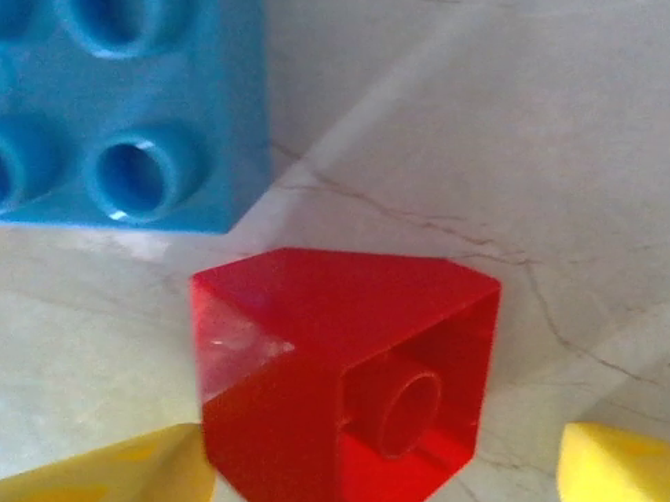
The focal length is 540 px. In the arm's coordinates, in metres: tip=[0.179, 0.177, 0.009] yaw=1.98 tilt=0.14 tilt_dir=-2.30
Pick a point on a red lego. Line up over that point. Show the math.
Red lego: pixel (341, 396)
Where the gripper would land: (385, 445)
Error right in the image ≈ -0.002 m
Error up in the image ≈ 0.030 m
Image right, in the arm's axes = (cos(yaw), sin(yaw)) = (cos(1.98), sin(1.98)) = (-0.398, 0.917)
Image up, in the arm's axes = (-sin(yaw), cos(yaw)) = (-0.917, -0.398)
Move = error right · image right + error up · image up = -0.002 · (-0.398, 0.917) + 0.030 · (-0.917, -0.398) = (-0.027, -0.014) m
New position = tip + move = (0.179, 0.177) + (-0.027, -0.014) = (0.152, 0.163) m
Distance to move = √((-0.027)² + (-0.014)²) = 0.030 m
Lined up before moving (within 0.02 m)? 0.030 ≥ 0.02, so no
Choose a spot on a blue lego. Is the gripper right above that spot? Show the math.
Blue lego: pixel (107, 66)
Where the gripper would land: (385, 445)
Error right in the image ≈ -0.025 m
Error up in the image ≈ 0.062 m
Image right, in the arm's axes = (cos(yaw), sin(yaw)) = (cos(1.98), sin(1.98)) = (-0.398, 0.917)
Image up, in the arm's axes = (-sin(yaw), cos(yaw)) = (-0.917, -0.398)
Move = error right · image right + error up · image up = -0.025 · (-0.398, 0.917) + 0.062 · (-0.917, -0.398) = (-0.047, -0.048) m
New position = tip + move = (0.179, 0.177) + (-0.047, -0.048) = (0.132, 0.129) m
Distance to move = √((-0.047)² + (-0.048)²) = 0.067 m
Lined up (within 0.02 m)? 0.067 ≥ 0.02, so no
